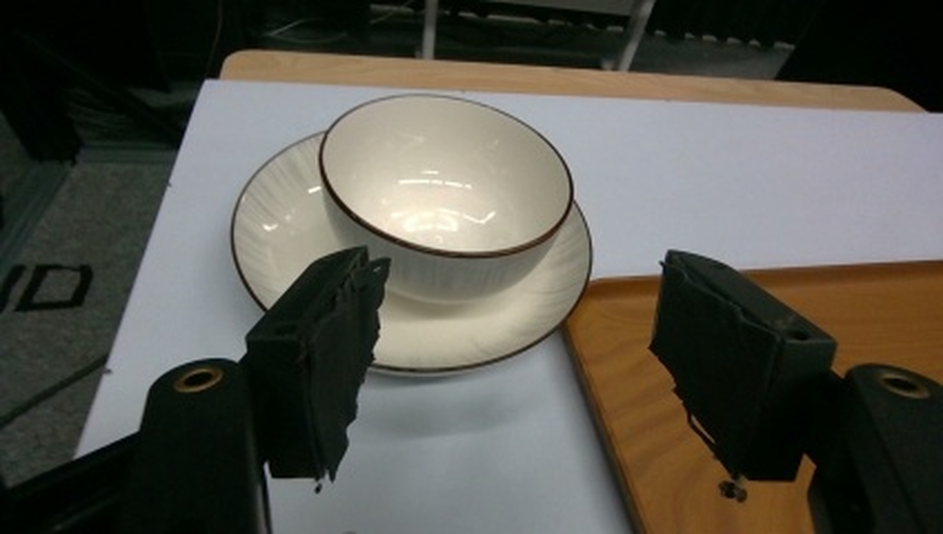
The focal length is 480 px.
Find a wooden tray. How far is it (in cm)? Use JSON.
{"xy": [872, 303], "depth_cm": 30.1}
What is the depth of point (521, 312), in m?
0.24
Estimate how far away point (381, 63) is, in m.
0.46
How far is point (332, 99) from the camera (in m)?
0.37
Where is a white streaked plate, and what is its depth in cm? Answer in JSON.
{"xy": [441, 339], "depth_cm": 22.9}
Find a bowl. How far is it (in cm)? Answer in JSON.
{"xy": [445, 179], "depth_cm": 26.8}
